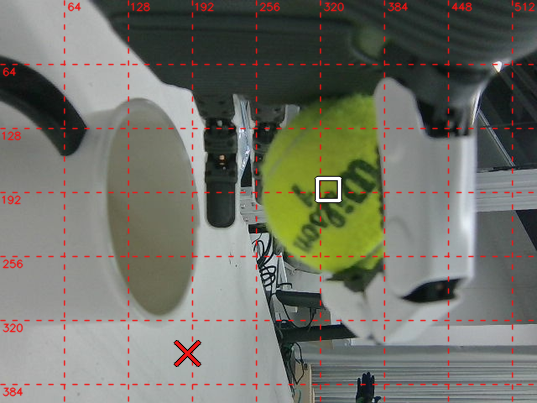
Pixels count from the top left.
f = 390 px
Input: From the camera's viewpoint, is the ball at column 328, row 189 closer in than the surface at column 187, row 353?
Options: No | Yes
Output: Yes
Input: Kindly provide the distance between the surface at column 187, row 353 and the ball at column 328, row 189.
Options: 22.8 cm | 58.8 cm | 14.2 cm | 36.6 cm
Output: 36.6 cm
